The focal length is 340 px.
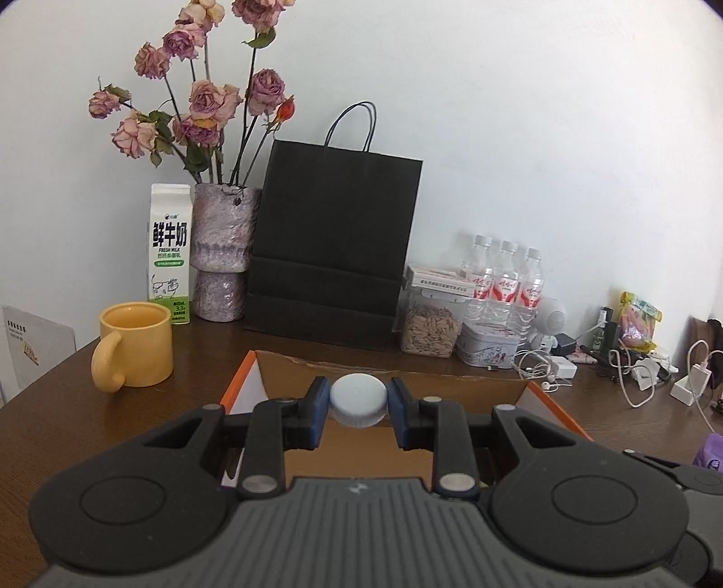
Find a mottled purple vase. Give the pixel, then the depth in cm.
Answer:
(224, 253), 51.7 cm

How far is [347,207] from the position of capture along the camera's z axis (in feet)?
1.70

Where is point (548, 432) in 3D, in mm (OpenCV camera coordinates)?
(52, 36, 78)

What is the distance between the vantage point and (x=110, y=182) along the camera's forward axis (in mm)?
571

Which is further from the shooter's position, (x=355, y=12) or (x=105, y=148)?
(x=105, y=148)

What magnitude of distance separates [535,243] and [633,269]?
1.134 ft

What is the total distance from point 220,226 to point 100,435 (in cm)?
36.7

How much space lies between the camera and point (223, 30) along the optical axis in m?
0.49

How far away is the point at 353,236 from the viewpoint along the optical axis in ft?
1.73

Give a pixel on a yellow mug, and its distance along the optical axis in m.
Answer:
(136,344), 0.306 m

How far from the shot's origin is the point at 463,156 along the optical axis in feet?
1.95

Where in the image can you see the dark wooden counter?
(136, 407)

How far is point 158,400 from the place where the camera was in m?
0.31

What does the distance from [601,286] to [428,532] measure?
858 mm

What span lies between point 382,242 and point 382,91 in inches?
12.19

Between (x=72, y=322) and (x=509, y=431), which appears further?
(x=72, y=322)

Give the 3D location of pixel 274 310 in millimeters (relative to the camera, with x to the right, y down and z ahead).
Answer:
(-141, 14, 551)

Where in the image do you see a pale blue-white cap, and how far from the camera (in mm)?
(358, 400), 131 mm

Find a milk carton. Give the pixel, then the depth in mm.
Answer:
(171, 253), 470 mm

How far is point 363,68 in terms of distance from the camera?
540mm

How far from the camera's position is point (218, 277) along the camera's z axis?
1.770ft

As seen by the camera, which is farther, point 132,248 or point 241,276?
point 132,248
